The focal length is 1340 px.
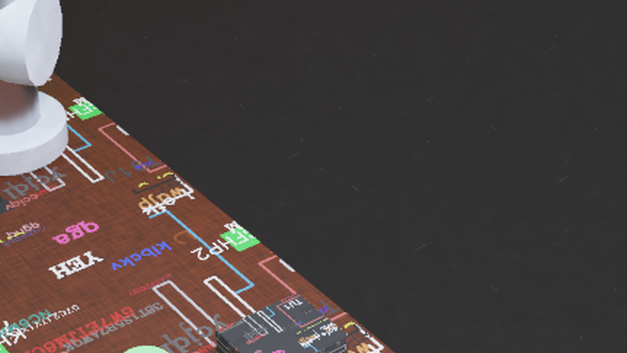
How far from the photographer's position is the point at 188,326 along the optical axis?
3.823 ft

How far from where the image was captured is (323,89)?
2.967m

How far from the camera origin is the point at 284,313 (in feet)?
3.767

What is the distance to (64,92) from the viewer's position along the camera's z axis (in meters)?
1.480

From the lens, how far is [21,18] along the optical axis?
1.259 m
